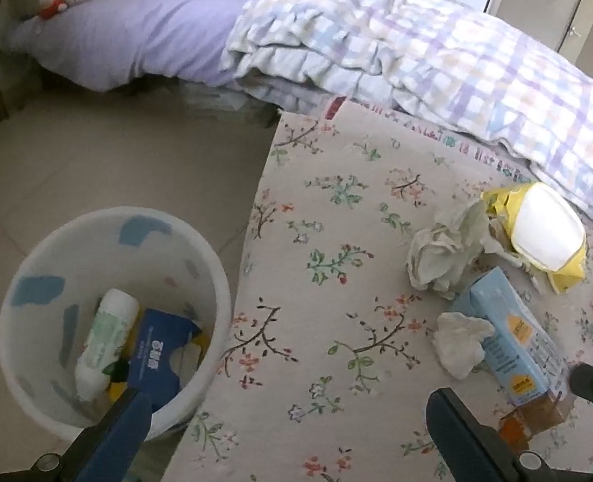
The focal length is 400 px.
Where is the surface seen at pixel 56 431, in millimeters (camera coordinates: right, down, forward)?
(-148, 108, 137)

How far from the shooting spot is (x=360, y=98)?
43.4cm

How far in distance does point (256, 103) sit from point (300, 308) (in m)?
0.79

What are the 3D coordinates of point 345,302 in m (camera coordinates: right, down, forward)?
(0.032, 0.040, 0.214)

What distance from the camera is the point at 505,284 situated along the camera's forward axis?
0.684 ft

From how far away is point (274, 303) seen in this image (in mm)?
204

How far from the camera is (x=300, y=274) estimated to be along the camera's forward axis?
223 mm

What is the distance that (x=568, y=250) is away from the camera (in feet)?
0.75

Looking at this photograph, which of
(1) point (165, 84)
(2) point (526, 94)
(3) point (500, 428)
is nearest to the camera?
(3) point (500, 428)

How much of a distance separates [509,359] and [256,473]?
17.2cm

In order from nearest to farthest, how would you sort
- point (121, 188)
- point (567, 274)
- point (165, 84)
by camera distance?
point (567, 274), point (121, 188), point (165, 84)

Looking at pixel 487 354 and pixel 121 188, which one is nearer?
pixel 487 354

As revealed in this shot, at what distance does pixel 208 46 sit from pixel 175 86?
487 millimetres

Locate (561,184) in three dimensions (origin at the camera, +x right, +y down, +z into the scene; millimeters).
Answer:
(358, -96, 342)

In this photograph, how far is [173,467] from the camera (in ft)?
0.47

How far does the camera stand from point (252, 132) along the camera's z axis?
2.947 feet

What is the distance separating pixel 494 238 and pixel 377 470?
0.686ft

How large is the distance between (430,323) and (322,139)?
0.677 feet

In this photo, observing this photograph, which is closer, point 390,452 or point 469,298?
point 390,452

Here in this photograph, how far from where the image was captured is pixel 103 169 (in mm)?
739

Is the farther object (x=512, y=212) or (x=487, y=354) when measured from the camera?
(x=512, y=212)

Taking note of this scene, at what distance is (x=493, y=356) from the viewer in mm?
185

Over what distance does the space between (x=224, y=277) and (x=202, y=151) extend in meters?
0.67
